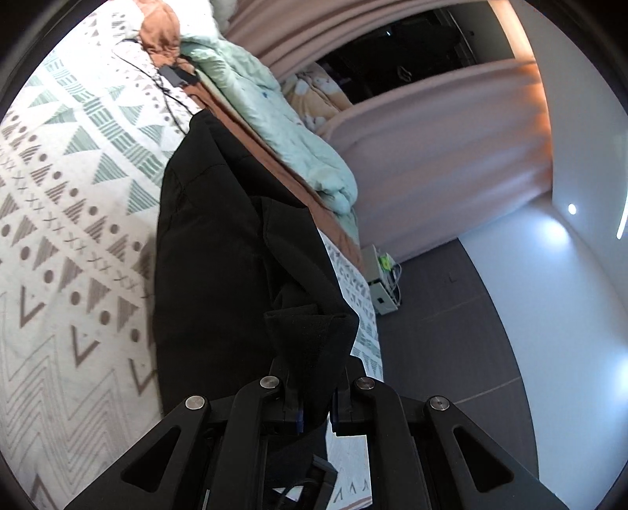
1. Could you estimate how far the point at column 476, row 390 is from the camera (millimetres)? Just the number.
1197
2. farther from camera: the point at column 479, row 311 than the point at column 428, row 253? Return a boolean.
False
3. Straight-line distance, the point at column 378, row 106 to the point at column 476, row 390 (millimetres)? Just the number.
1850
